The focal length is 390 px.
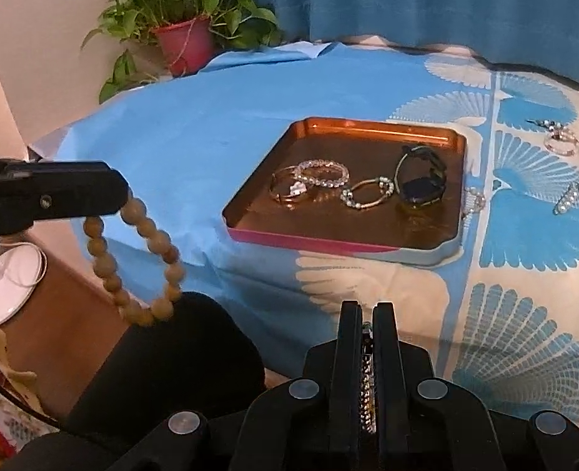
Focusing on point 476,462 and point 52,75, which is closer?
point 476,462

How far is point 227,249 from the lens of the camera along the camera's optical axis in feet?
1.33

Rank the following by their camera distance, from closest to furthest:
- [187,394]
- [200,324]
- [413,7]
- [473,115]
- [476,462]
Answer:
[476,462] → [187,394] → [200,324] → [473,115] → [413,7]

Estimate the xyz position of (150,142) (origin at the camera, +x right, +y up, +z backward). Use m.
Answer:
(-0.245, 0.154, -0.622)

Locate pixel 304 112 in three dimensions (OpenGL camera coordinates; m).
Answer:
(0.021, 0.204, -0.619)

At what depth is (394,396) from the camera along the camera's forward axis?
7.8cm

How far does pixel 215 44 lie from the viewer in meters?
0.85

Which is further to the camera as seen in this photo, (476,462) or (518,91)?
(518,91)

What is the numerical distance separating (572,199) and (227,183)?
0.43 meters

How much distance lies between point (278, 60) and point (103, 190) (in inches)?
31.01

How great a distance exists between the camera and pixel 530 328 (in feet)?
0.89

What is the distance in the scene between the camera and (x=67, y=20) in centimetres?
67.6

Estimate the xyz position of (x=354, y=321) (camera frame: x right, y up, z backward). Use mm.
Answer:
(18, -25, -107)

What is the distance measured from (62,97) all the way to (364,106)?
69.5cm

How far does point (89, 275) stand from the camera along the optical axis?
1.12 meters

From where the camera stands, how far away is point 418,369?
0.09 metres

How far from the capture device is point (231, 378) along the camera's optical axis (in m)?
0.39

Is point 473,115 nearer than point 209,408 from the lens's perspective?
No

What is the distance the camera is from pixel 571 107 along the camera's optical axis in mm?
531

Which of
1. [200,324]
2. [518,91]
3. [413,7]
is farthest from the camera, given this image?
[413,7]

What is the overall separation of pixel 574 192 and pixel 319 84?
0.51m

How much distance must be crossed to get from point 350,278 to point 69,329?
1.05 meters

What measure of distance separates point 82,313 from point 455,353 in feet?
3.69
